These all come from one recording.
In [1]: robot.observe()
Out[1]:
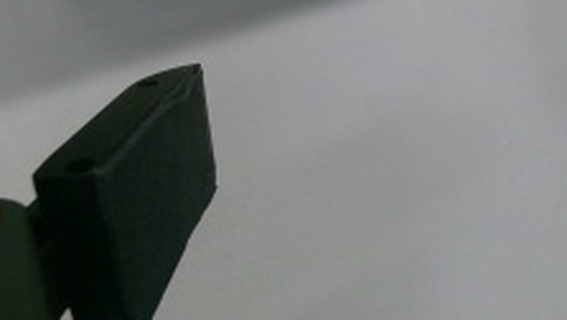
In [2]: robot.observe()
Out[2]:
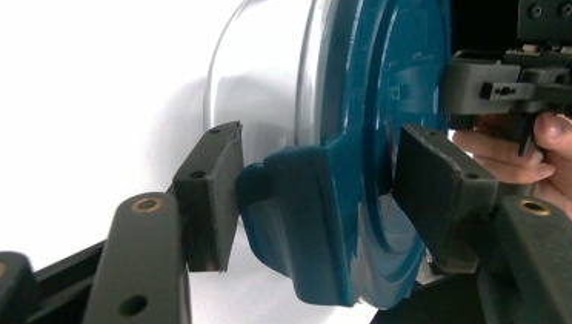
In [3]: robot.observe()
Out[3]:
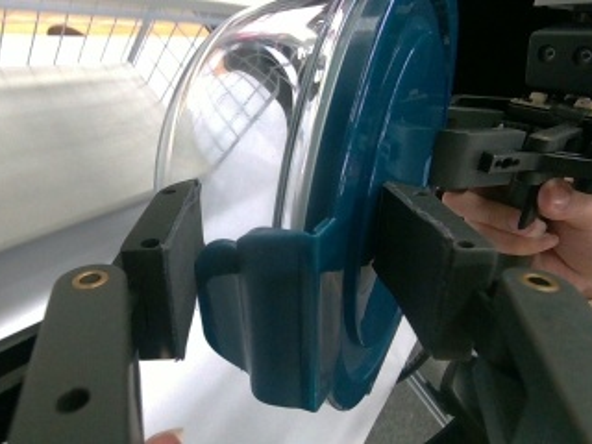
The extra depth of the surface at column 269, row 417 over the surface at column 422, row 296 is 23 cm.
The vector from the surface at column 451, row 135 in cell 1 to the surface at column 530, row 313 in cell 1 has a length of 7 cm.
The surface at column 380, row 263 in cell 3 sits 12 cm from the camera.
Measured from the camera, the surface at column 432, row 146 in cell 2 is 9 cm away.
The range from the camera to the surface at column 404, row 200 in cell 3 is 10 cm.
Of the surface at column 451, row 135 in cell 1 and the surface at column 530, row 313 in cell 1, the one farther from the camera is the surface at column 451, row 135 in cell 1.
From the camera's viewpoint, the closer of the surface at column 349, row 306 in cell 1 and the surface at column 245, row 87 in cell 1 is the surface at column 349, row 306 in cell 1.
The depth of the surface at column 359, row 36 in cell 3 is 10 cm.
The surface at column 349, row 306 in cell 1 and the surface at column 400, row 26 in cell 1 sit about 12 cm from each other.
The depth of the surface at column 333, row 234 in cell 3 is 10 cm.
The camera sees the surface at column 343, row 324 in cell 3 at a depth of 12 cm.
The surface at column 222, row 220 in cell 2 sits 9 cm from the camera.
